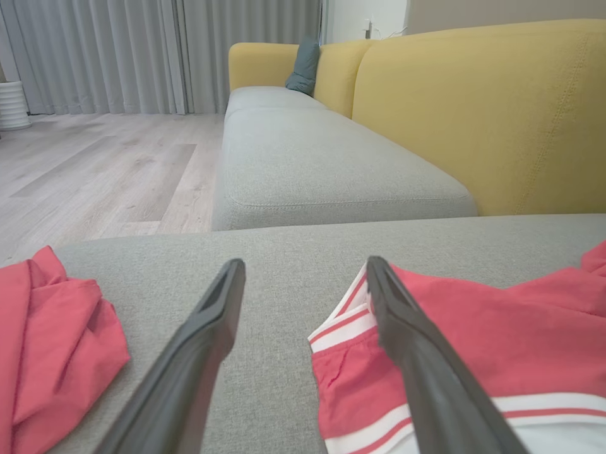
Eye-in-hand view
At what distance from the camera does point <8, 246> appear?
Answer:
1.00 m, roughly.
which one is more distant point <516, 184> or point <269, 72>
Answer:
point <269, 72>
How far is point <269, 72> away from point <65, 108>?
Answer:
Roughly 2.30 m in a straight line.
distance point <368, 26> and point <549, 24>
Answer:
I get 1.79 m.
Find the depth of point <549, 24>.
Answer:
The depth is 0.60 m.
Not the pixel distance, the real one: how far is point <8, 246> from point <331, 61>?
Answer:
Around 1.82 m, point to point.
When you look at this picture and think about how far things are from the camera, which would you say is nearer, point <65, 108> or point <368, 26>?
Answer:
The nearer one is point <368, 26>.
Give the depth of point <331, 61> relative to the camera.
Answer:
Its depth is about 1.90 m.
